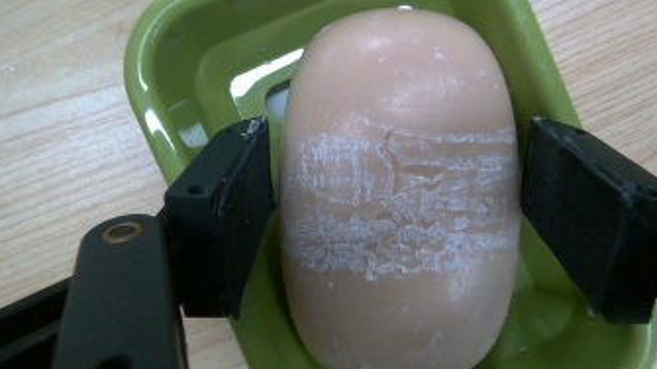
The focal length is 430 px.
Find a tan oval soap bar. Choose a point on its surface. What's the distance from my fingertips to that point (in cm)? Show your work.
Where the fingertips would meet: at (393, 149), depth ≈ 11.2 cm
Tan oval soap bar: at (399, 205), depth ≈ 7.8 cm
Forward = object depth - fingertip depth = 7.8 - 11.2 = -3.4 cm
Right of the fingertips ≈ -0.2 cm
Down from the fingertips ≈ 1.0 cm
Total distance = sqrt(forward^2 + right^2 + down^2) = sqrt((-3.4)^2 + (-0.2)^2 + 1.0^2) = 3.5 cm
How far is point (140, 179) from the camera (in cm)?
12.7
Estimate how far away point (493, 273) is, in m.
0.08
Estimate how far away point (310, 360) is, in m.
0.09
